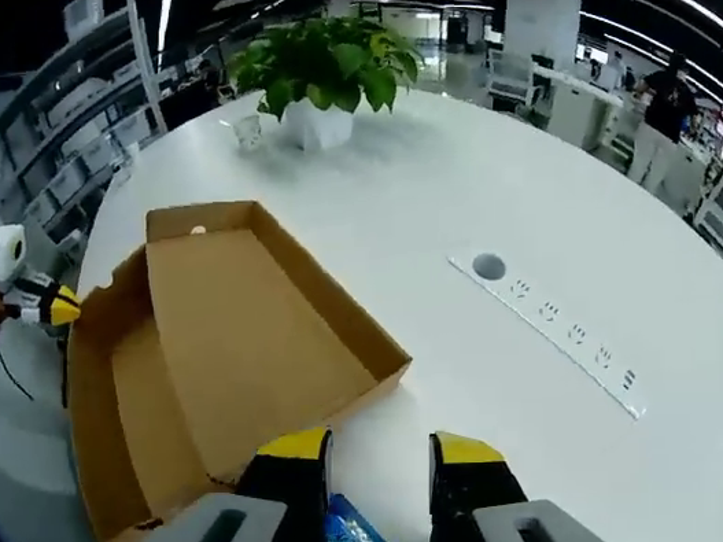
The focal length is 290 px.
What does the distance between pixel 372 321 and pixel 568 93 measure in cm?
298.0

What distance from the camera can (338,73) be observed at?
42.4 centimetres

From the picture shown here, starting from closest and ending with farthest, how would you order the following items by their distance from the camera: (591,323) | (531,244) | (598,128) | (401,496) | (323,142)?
(401,496)
(591,323)
(531,244)
(323,142)
(598,128)

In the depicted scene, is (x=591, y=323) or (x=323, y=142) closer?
(x=591, y=323)

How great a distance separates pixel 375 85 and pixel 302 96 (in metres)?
0.131

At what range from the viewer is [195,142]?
84.8cm

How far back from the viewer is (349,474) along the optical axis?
0.621 ft

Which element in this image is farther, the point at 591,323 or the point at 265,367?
the point at 591,323

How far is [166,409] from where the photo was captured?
231 mm

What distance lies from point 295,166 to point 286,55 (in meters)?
0.225

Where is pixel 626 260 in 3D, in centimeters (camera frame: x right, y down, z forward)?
(39.6, -2.8, 30.3)

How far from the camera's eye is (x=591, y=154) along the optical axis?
84.50 inches

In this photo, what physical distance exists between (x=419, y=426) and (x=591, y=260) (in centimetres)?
32.4

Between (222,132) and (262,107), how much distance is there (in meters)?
0.463

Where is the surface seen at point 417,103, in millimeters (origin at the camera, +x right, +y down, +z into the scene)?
(166, -530, 793)

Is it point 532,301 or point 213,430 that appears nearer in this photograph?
point 213,430

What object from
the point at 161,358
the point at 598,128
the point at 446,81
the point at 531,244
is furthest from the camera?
the point at 446,81

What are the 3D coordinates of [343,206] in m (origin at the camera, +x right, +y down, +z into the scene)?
(-0.027, -0.095, 0.423)

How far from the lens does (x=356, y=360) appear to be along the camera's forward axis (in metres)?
0.243

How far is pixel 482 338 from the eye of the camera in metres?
0.258

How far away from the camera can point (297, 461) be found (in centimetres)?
7.4

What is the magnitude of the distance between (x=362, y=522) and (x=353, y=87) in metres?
0.597

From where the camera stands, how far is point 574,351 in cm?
23.0
